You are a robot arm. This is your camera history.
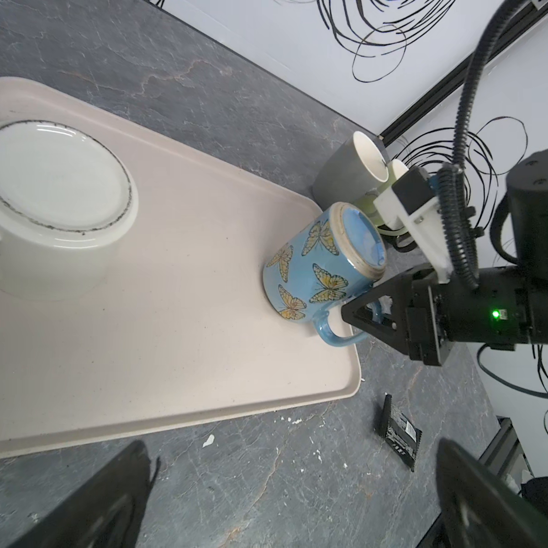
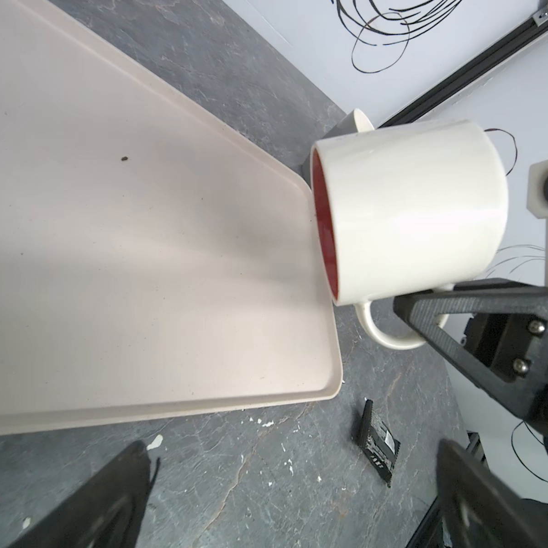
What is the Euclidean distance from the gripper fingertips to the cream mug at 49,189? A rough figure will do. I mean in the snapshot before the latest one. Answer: 18 centimetres
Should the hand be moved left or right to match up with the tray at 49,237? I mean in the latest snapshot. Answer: Left
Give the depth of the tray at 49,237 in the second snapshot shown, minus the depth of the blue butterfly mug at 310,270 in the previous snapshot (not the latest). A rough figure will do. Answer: -12 centimetres
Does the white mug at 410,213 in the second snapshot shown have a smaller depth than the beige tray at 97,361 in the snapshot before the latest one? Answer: Yep
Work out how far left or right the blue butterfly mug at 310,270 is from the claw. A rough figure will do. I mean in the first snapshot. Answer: Right: 2 centimetres
